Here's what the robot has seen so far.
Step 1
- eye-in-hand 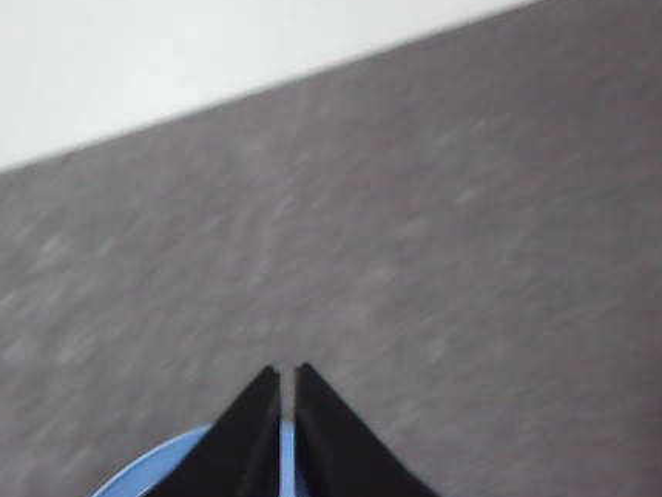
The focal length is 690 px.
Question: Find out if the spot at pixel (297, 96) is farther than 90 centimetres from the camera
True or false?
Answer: false

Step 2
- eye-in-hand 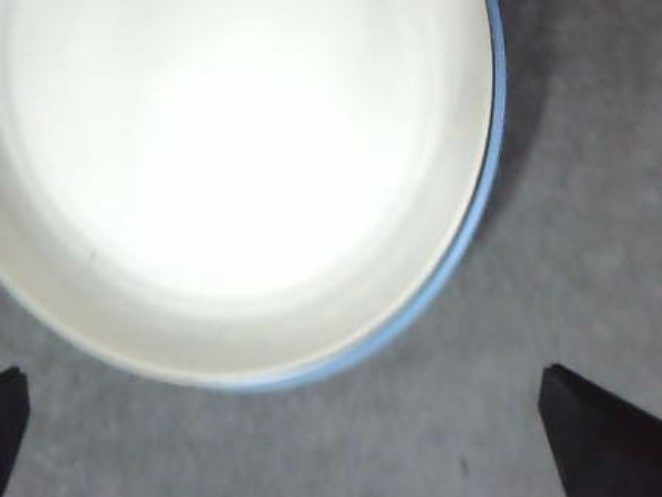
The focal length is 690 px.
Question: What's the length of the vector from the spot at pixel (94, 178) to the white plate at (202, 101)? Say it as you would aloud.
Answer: six centimetres

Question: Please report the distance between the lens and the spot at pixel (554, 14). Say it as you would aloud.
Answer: twenty-one centimetres

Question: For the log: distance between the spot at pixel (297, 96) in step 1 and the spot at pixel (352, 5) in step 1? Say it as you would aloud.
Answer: ten centimetres

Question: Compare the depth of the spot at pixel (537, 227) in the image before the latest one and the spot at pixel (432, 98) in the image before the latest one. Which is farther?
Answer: the spot at pixel (432, 98) in the image before the latest one

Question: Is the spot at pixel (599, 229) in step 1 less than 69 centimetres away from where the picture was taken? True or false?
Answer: true

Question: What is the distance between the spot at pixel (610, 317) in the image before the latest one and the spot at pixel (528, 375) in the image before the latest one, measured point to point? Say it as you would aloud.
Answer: five centimetres

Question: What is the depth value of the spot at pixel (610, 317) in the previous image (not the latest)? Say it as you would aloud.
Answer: thirty-eight centimetres

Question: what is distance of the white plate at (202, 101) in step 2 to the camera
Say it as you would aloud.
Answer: twenty-five centimetres

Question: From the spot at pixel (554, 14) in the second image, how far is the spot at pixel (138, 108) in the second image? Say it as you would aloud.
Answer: fifteen centimetres

